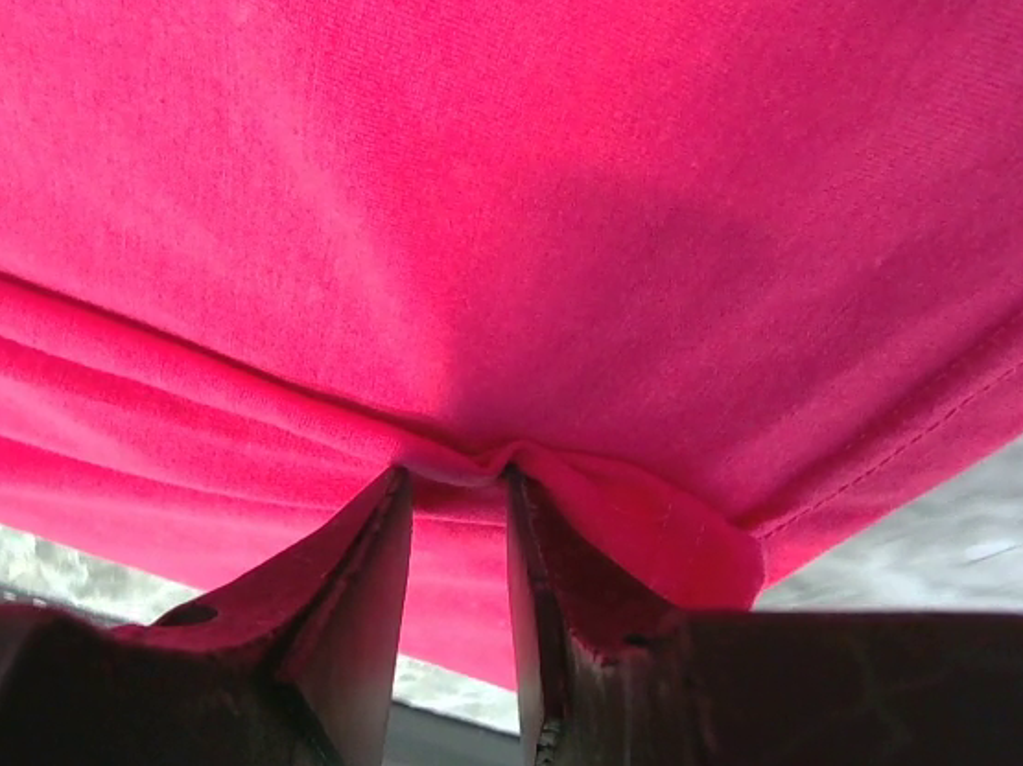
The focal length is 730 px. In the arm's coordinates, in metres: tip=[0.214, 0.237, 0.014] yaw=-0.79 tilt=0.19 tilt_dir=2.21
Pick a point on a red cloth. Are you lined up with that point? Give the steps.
Red cloth: pixel (682, 236)
Spot straight below the gripper: (457, 484)
Error right in the picture: about 0.034 m
Error up in the picture: about 0.062 m
Picture right, in the arm's axes = (cos(yaw), sin(yaw)) = (cos(-0.79), sin(-0.79)) = (0.704, -0.710)
Picture up, in the arm's axes = (-sin(yaw), cos(yaw)) = (0.710, 0.704)
Move = error right * picture right + error up * picture up = 0.034 * (0.704, -0.710) + 0.062 * (0.710, 0.704) = (0.068, 0.020) m
Goal = tip + move = (0.214, 0.237) + (0.068, 0.020) = (0.282, 0.257) m
Distance to move = sqrt(0.068^2 + 0.020^2) = 0.071 m
Lined up (within 0.02 m)? 0.071 >= 0.02, so no
